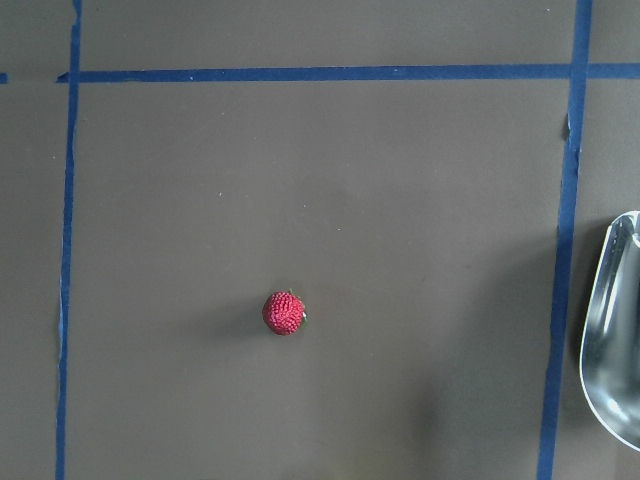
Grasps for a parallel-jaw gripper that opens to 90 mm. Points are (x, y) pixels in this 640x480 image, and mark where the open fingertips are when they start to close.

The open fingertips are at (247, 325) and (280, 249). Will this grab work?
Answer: No

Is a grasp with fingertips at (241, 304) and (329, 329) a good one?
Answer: Yes

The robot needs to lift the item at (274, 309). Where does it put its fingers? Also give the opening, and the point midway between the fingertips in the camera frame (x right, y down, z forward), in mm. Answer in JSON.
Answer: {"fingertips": [[268, 281], [304, 341]], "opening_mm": 54, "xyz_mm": [-27, 56, 355]}

